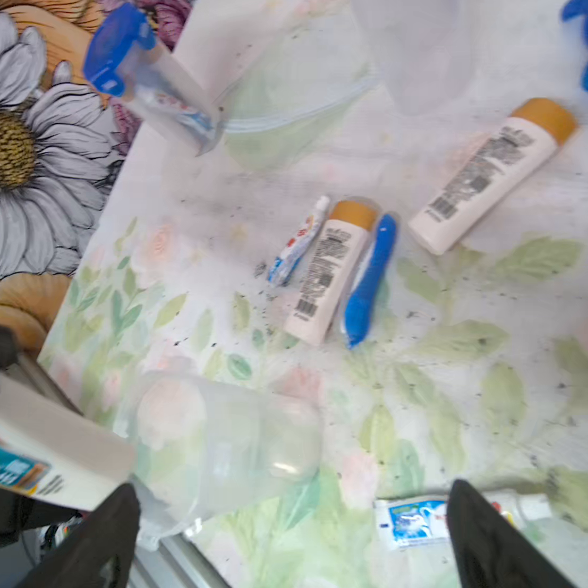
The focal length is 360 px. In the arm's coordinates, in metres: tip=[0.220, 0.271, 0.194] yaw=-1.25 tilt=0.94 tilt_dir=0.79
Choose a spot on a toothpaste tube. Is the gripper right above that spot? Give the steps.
Toothpaste tube: at (412, 523)
Going straight down, the gripper lands at: (436, 456)
Offset right in the image ~ -0.017 m
Offset up in the image ~ -0.038 m
Image right, in the arm's axes = (cos(yaw), sin(yaw)) = (cos(-1.25), sin(-1.25)) = (0.315, -0.949)
Image up, in the arm's axes = (-sin(yaw), cos(yaw)) = (0.949, 0.315)
Move = offset right * image right + offset up * image up = -0.017 * (0.315, -0.949) + (-0.038) * (0.949, 0.315) = (-0.041, 0.004) m
Goal = tip + move = (0.220, 0.271) + (-0.041, 0.004) = (0.179, 0.275) m
Distance to move = sqrt((-0.041)**2 + 0.004**2) = 0.041 m
Lined up (within 0.02 m)? 0.041 >= 0.02, so no
